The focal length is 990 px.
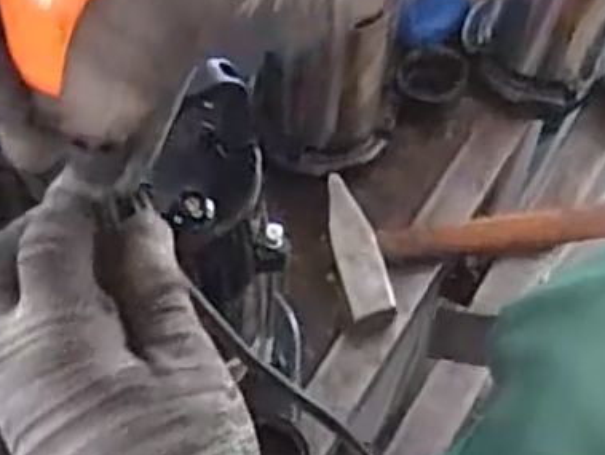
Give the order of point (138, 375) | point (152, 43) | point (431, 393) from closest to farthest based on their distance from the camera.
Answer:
point (152, 43)
point (138, 375)
point (431, 393)

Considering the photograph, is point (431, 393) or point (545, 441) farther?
point (431, 393)

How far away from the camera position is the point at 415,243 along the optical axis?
72.9 cm

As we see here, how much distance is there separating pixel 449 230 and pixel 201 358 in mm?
421

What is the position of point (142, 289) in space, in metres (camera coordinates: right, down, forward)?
(-0.057, 0.022, 0.352)

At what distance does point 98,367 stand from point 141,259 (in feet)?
0.15

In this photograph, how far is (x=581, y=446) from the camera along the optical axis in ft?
1.08

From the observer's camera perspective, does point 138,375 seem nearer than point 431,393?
Yes

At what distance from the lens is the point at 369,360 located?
698mm

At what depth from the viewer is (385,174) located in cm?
75.9

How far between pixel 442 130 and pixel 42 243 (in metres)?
0.48

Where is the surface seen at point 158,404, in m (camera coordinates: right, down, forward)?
(-0.048, 0.059, 0.330)

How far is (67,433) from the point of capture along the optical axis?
32.5cm

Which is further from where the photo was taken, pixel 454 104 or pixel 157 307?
pixel 454 104

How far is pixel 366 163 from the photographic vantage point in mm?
755

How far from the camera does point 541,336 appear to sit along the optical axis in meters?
0.40

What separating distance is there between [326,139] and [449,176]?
0.345ft

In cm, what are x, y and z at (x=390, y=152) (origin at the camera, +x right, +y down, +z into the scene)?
(6.7, -5.8, 76.0)

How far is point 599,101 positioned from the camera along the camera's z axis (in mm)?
788

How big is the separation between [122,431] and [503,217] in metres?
0.47

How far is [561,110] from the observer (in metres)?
0.79

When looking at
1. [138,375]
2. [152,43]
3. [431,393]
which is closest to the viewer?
[152,43]

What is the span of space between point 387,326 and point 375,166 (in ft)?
0.42
